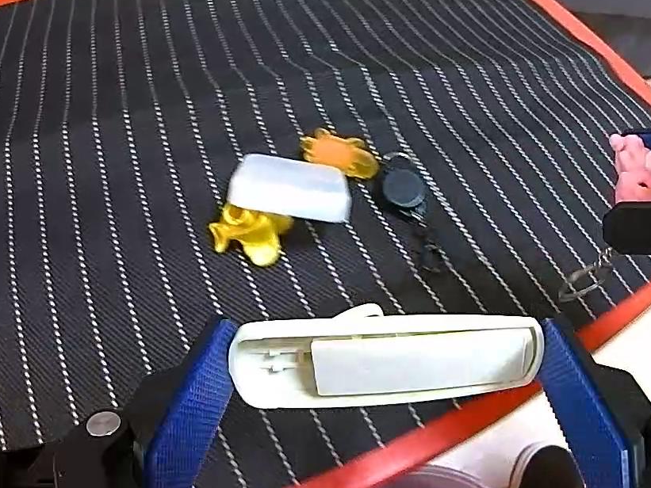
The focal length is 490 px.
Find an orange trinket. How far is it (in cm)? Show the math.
Location: (340, 150)
Edges: (300, 140), (378, 166)
Size in the image = √((378 - 300)² + (166 - 140)²) = 82 px
True size ≈ 4.7 cm
Distance = focal length · true size / size in the image = 490 · 4.7 / 82 = 28.1 cm
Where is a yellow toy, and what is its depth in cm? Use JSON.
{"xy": [249, 232], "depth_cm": 22.4}
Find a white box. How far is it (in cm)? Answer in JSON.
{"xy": [292, 188], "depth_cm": 22.3}
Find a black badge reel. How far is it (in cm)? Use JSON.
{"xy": [402, 188], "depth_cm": 27.2}
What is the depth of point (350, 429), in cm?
19.0
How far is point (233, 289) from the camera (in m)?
0.22
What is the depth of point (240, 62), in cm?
32.6
